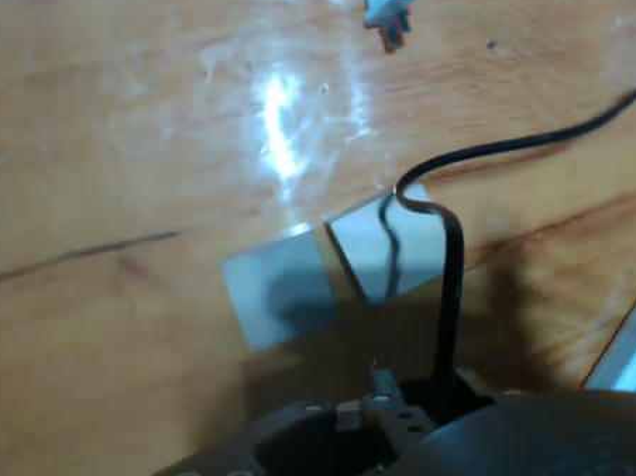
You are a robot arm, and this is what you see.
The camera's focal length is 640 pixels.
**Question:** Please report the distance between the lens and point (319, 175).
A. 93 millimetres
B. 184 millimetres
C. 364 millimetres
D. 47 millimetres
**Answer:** C

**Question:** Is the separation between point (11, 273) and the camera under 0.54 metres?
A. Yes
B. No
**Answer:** A

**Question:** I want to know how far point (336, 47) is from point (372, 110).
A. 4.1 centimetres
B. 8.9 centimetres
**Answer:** A

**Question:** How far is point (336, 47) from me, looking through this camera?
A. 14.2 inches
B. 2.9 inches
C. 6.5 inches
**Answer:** A

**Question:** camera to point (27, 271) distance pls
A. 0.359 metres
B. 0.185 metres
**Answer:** A

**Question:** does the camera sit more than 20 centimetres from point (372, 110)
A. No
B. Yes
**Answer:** B

